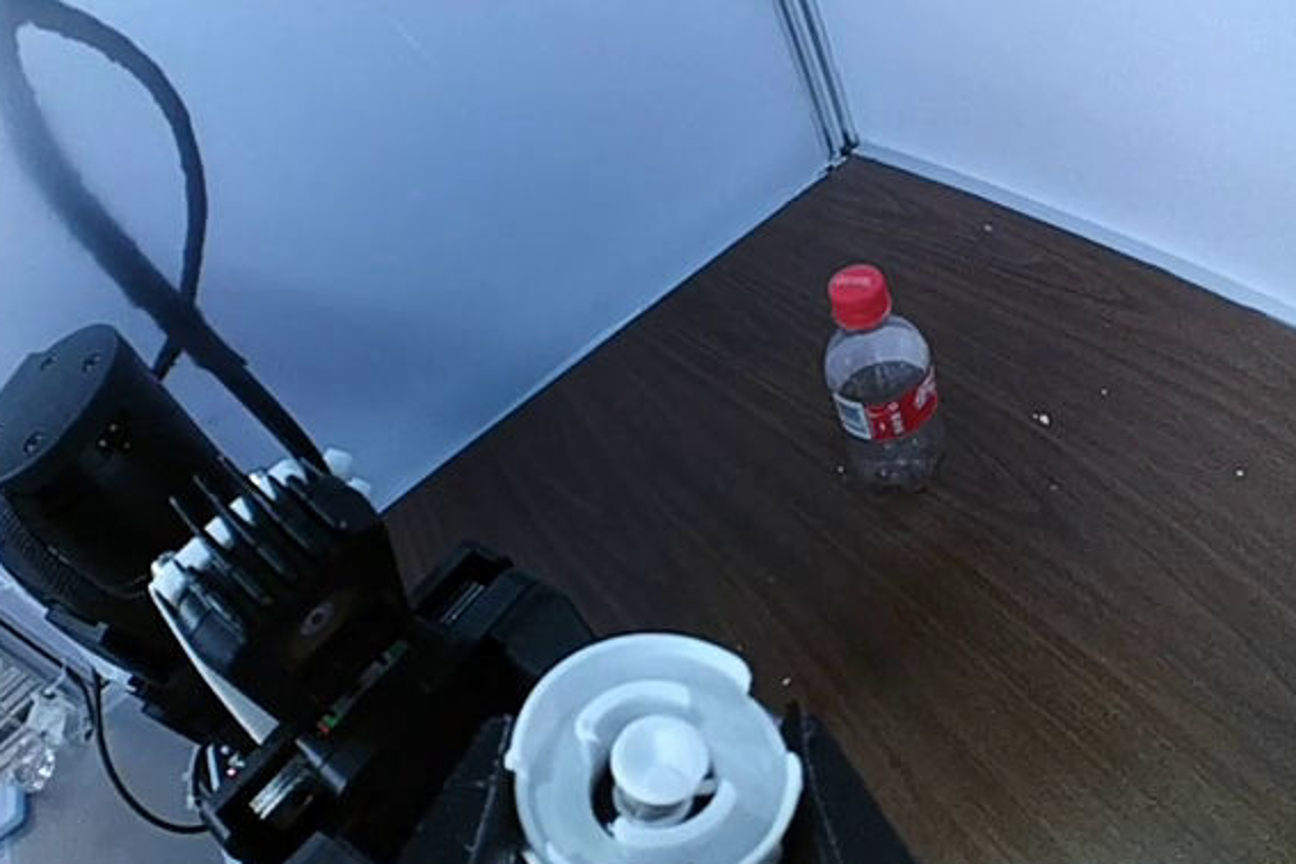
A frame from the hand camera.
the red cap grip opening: 3 centimetres
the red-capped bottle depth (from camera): 40 centimetres
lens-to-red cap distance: 38 centimetres
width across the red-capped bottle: 6 centimetres
